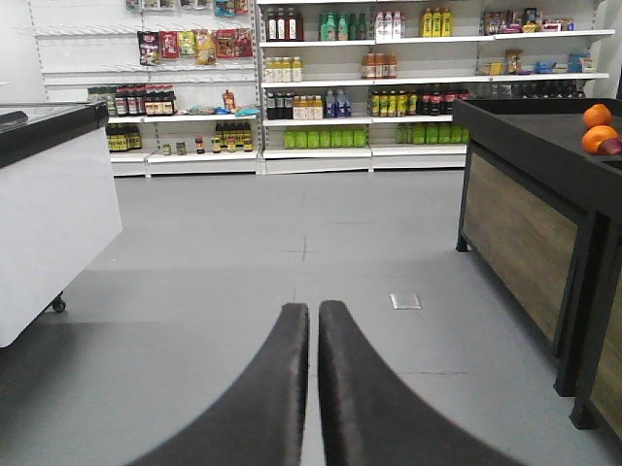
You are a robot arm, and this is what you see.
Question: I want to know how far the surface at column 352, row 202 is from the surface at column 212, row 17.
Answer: As the crow flies, the surface at column 352, row 202 to the surface at column 212, row 17 is 6.6 ft.

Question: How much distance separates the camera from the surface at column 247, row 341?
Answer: As far as I can tell, the surface at column 247, row 341 is 5.8 ft from the camera.

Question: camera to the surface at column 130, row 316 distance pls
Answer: The surface at column 130, row 316 lies at roughly 6.4 ft from the camera.

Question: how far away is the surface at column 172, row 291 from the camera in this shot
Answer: The camera's distance to the surface at column 172, row 291 comes out to 7.0 ft.

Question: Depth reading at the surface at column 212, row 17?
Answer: The z-distance from the camera to the surface at column 212, row 17 is 13.0 ft.

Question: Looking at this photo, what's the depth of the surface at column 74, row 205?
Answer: In this image, the depth of the surface at column 74, row 205 is roughly 5.2 ft.

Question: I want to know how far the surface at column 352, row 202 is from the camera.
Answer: As far as I can tell, the surface at column 352, row 202 is 10.6 ft from the camera.

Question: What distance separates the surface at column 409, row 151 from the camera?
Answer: As far as I can tell, the surface at column 409, row 151 is 12.9 ft from the camera.

